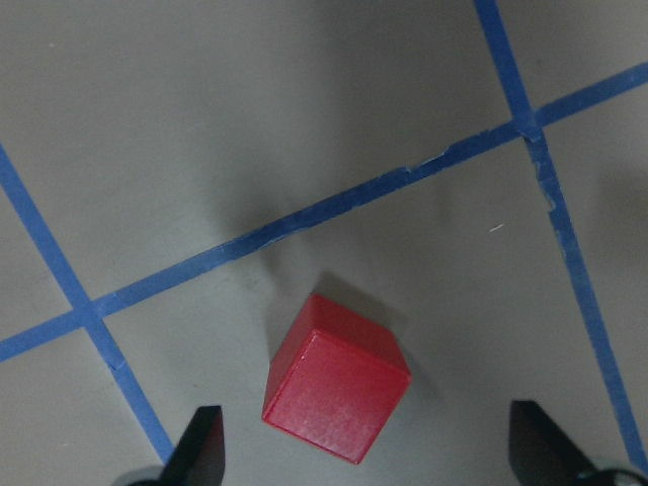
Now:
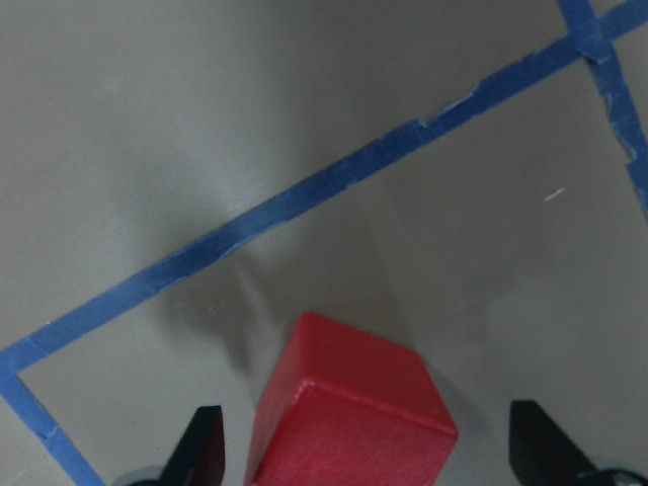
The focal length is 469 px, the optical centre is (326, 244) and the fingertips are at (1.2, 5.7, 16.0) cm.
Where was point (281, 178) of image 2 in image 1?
[308, 197]
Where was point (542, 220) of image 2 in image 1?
[486, 245]
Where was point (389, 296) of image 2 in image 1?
[374, 288]
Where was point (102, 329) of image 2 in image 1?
[169, 292]
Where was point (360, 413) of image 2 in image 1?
[348, 356]
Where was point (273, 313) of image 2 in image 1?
[292, 290]
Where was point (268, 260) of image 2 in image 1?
[292, 253]
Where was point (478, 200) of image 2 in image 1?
[442, 227]
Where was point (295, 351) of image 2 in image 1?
[306, 315]
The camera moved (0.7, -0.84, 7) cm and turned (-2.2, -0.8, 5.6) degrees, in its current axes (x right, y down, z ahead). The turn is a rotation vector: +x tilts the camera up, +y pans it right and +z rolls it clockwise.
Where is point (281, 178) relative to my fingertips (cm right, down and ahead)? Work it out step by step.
In image 1: (308, 197)
Lens distortion: small
Corrected for the turn = (308, 197) rotated by (2.2, 0.8, -5.6) degrees = (309, 180)
Shift in x = 309 − 281 = 28 px
Pixels from centre = 309 − 326 = -17 px
Depth = (focal length × move right − pixels from centre × move ahead) ÷ shift = (469 × 0.7 − (-17) × 7) ÷ 28 = (328.3 − (-119)) ÷ 28 = 447.3 ÷ 28 = 16.0 cm
Right of the camera = (x − centre x) × depth ÷ focal length = (281 − 326) × 16.0 ÷ 469 = -1.5 cm
Down from the camera = (y − centre y) × depth ÷ focal length = (178 − 244) × 16.0 ÷ 469 = -2.3 cm
Offset = (right, down, depth) − fingertips = (-1.5, -2.3, 16.0) − (1.2, 5.7, 16.0) = (-2.7, -8.0, 0.0) cm
If I closed now, would that point be between the fingertips? no
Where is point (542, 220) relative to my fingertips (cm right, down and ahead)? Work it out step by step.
In image 1: (486, 245)
Lens distortion: small
Corrected for the turn = (486, 245) rotated by (2.2, 0.8, -5.6) degrees = (492, 211)
Shift in x = 492 − 542 = -50 px
Pixels from centre = 492 − 326 = 166 px
Depth = (focal length × move right − pixels from centre × move ahead) ÷ shift = (469 × 0.7 − 166 × 7) ÷ (-50) = (328.3 − 1162) ÷ (-50) = -833.7 ÷ (-50) = 16.7 cm
Right of the camera = (x − centre x) × depth ÷ focal length = (542 − 326) × 16.7 ÷ 469 = 7.7 cm
Down from the camera = (y − centre y) × depth ÷ focal length = (220 − 244) × 16.7 ÷ 469 = -0.9 cm
Offset = (right, down, depth) − fingertips = (7.7, -0.9, 16.7) − (1.2, 5.7, 16.0) = (6.5, -6.6, 0.7) cm
If I closed now, would that point be between the fingertips? no
